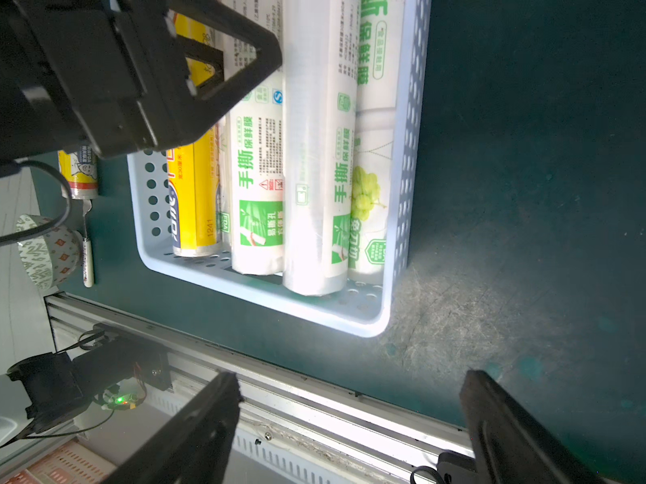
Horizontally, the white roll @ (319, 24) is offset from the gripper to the left.
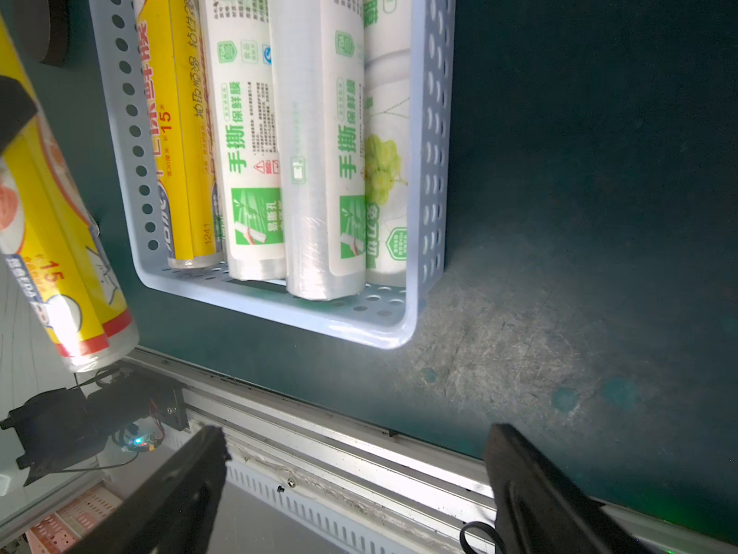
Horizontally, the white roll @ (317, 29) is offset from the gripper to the left.
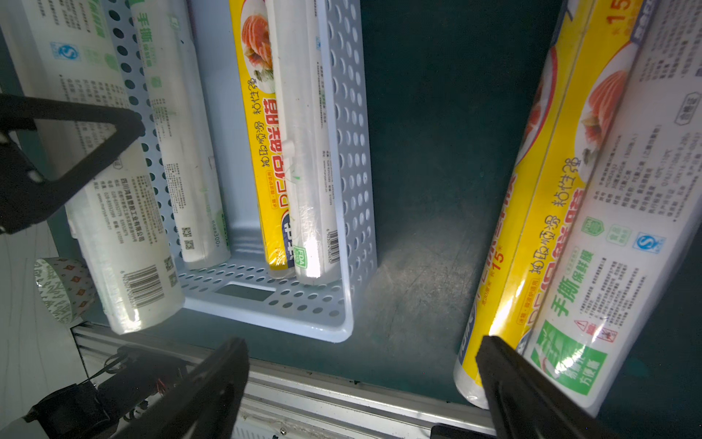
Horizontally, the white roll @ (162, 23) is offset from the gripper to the left.
